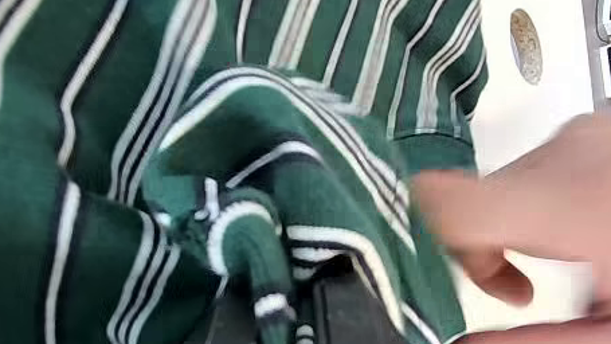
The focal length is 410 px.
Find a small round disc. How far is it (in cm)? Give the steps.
Location: (527, 47)
Edge pixels: (516, 8), (535, 85)
Apparent size = sqrt((535 - 516)**2 + (85 - 8)**2) = 79 px
Actual size ~ 5.6 cm
Depth = focal length * actual size / apparent size = 410 * 5.6 / 79 = 29.1 cm
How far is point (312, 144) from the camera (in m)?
0.085
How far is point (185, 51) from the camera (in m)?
0.107
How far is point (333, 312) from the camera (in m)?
0.068
